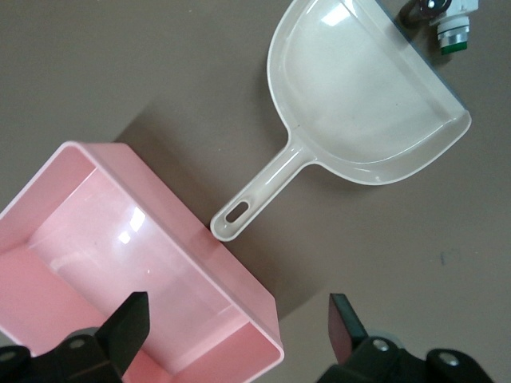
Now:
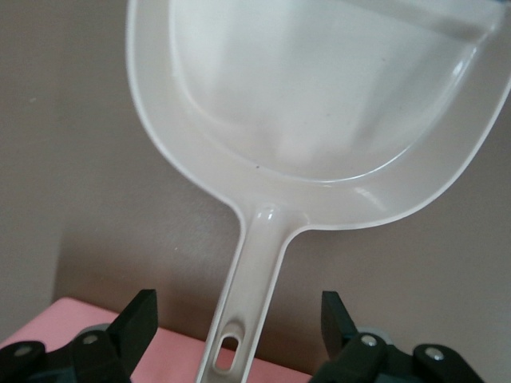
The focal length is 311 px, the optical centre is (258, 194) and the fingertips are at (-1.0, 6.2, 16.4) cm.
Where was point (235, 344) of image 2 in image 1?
[245, 209]
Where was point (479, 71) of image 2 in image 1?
[438, 136]
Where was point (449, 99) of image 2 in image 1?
[417, 144]
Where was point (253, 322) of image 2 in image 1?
[261, 204]
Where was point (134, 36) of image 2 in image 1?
[287, 19]
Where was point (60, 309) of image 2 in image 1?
[115, 148]
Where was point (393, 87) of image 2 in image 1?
[393, 122]
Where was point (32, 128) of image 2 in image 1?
[177, 26]
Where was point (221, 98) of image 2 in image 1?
[301, 75]
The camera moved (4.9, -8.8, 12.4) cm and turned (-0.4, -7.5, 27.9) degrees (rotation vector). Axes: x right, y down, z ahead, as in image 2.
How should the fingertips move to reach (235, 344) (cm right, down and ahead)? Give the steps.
Match in image 1: (245, 209)
Lens distortion: small
With the camera's turn undone = (245, 209) rotated by (0.4, 7.5, -27.9) degrees = (292, 202)
Parallax in y = 202 - 344 = -142 px
Pixels from centre = 202 - 194 = 8 px
Depth = (focal length × move down - pixels from centre × move ahead) / parallax = (311 × (-8.8) - 8 × 12.4) / (-142) = (-2736.8 - 99.2) / (-142) = -2836 / (-142) = 20.0 cm
Right of the camera = (x - centre x) × depth / focal length = (235 - 258) × 20.0 / 311 = -1.5 cm
Down from the camera = (y - centre y) × depth / focal length = (344 - 194) × 20.0 / 311 = 9.6 cm
From the fingertips = (right, down, depth) - fingertips = (-1.5, 9.6, 20.0) - (-1.0, 6.2, 16.4) = (-0.5, 3.4, 3.6) cm
Between the fingers? no
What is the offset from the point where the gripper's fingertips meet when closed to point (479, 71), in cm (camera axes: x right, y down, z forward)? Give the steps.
Match in image 1: (438, 136)
Lens distortion: small
With the camera's turn undone = (438, 136) rotated by (0.4, 7.5, -27.9) degrees = (441, 35)
Parallax in x = 441 - 479 = -38 px
Pixels from centre = 441 - 258 = 183 px
Depth = (focal length × move right - pixels from centre × move ahead) / parallax = (311 × 4.9 - 183 × 12.4) / (-38) = (1523.9 - 2269.2) / (-38) = -745.3 / (-38) = 19.6 cm
Right of the camera ≈ 14.1 cm
Down from the camera ≈ -7.9 cm
From the fingertips = (right, down, depth) - fingertips = (14.1, -7.9, 19.6) - (-1.0, 6.2, 16.4) = (15.1, -14.1, 3.2) cm
Between the fingers? no
